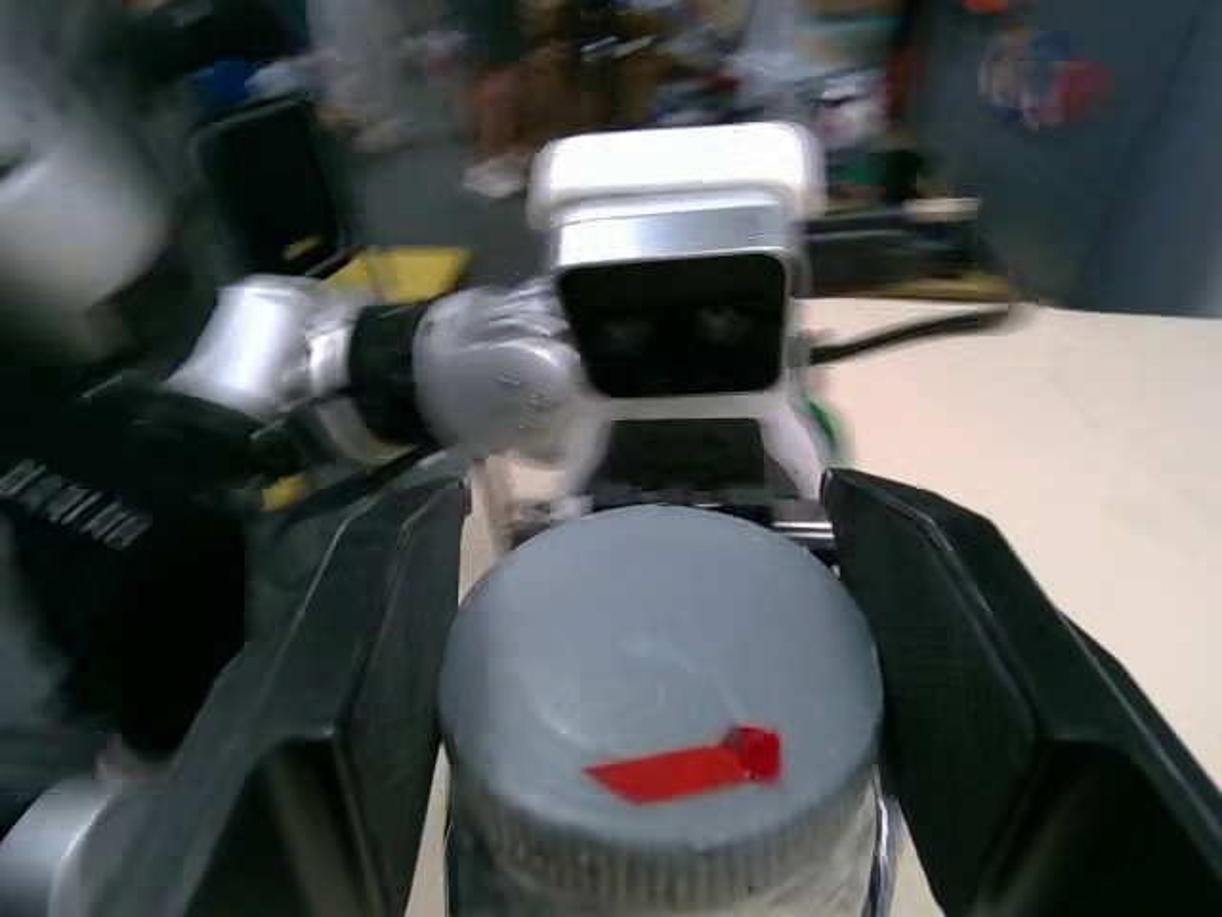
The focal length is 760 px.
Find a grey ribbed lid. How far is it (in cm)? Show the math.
Pixel: (642, 631)
Opposite edges: (442, 708), (881, 708)
Size in pixels = 881 − 442 = 439 px
Real size ≈ 4.5 cm
Depth = focal length × real size / size in pixels = 760 × 4.5 / 439 = 7.8 cm
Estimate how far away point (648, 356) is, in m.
0.15
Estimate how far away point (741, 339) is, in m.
0.14
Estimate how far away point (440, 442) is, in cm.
27.9
